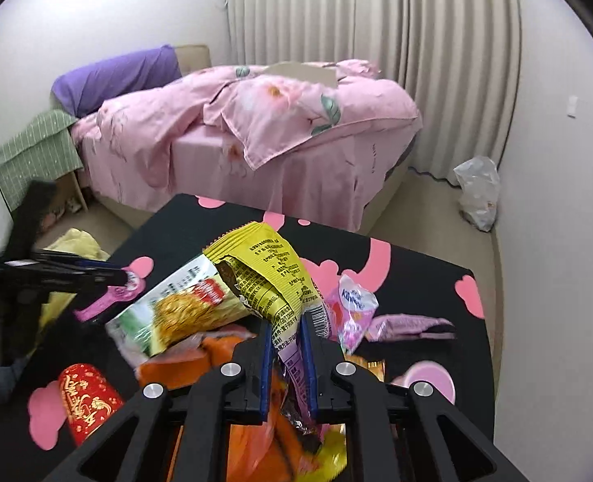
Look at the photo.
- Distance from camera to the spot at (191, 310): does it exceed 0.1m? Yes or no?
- Yes.
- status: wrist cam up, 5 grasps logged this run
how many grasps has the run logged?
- 5 grasps
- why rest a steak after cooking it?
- so it keeps its juices
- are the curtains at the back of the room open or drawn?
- drawn
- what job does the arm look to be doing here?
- picking up wrappers off a table
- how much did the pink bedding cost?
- can't tell from a photo
